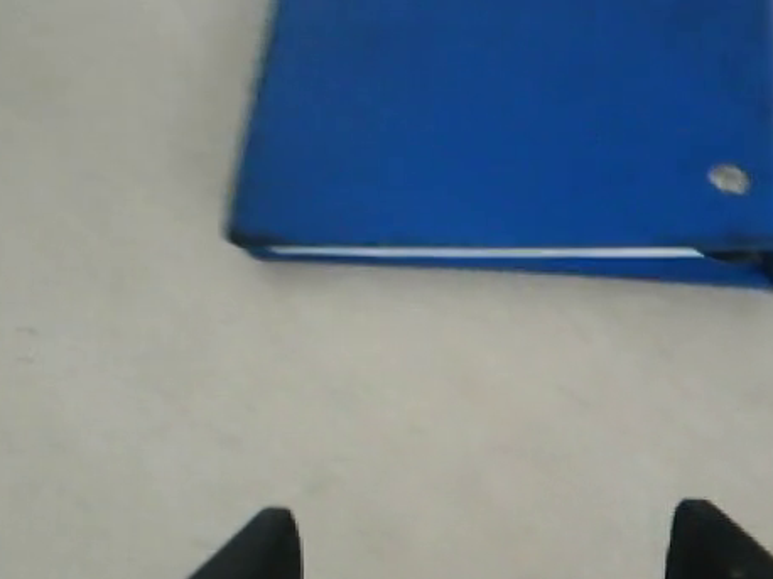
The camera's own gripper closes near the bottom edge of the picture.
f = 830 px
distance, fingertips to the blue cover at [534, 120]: 0.14 metres.
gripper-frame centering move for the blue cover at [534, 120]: Right 0.01 metres; up 0.05 metres.
